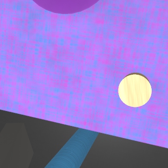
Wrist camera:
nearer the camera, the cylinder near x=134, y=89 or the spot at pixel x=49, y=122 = cylinder near x=134, y=89
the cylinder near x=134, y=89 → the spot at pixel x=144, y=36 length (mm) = 98
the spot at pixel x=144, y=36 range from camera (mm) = 322
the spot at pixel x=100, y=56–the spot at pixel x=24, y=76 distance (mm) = 163
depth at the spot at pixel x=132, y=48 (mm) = 331
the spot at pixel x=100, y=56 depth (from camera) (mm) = 350
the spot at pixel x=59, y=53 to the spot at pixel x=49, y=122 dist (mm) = 910
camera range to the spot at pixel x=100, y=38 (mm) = 345
